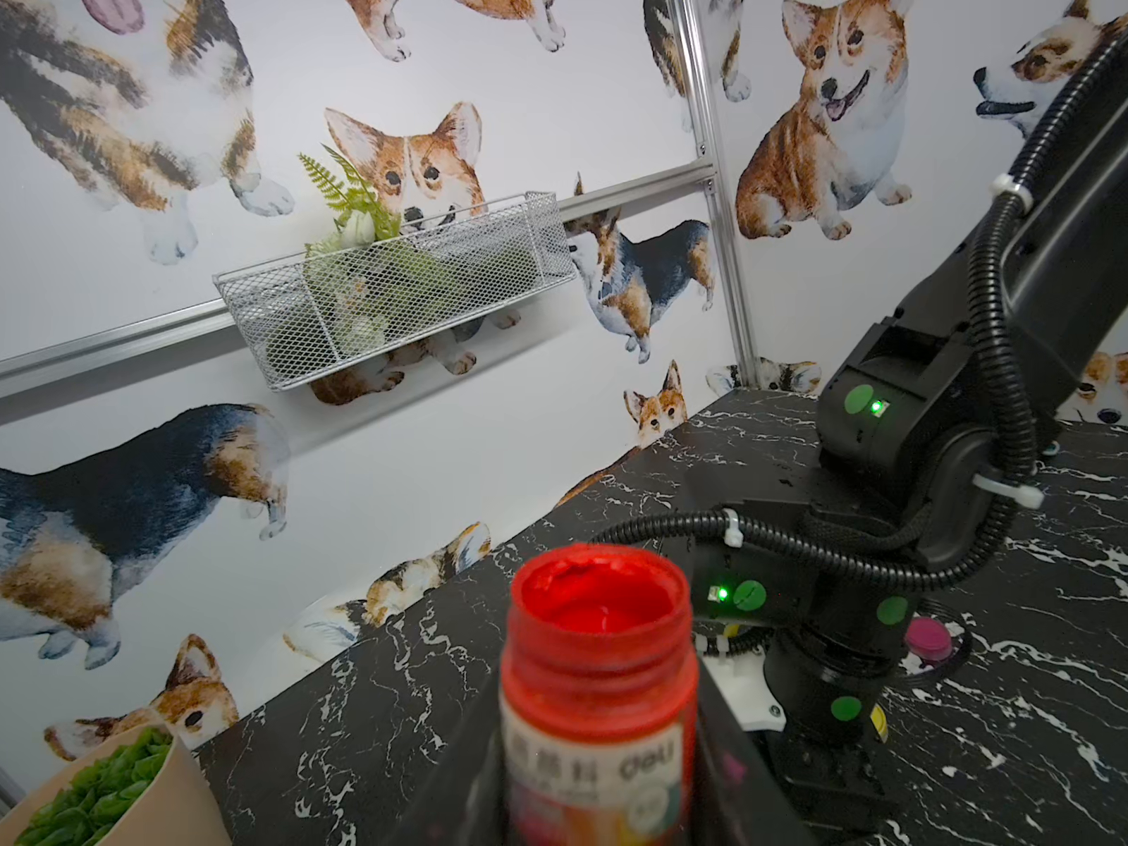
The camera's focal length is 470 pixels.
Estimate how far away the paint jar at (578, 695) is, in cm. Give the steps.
Actual size ≈ 2.9 cm
Edges: (500, 695), (696, 695)
Size in pixels = 696 - 500 = 196 px
Distance = focal length × actual size / size in pixels = 470 × 2.9 / 196 = 7.0 cm
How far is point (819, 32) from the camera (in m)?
0.722
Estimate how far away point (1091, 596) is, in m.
0.395
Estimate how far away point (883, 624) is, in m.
0.214
